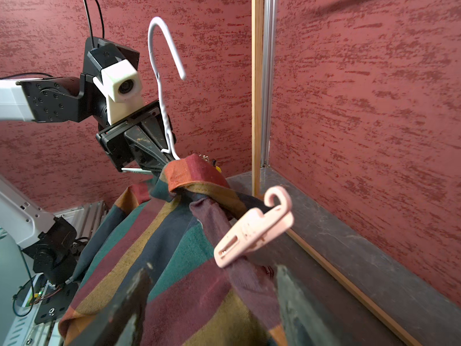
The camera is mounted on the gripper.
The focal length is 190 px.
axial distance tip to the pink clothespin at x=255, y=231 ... 17 millimeters.
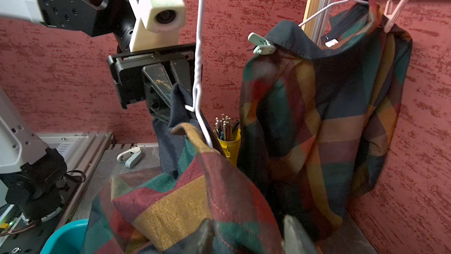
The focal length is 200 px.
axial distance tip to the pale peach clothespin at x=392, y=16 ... 349 millimeters.
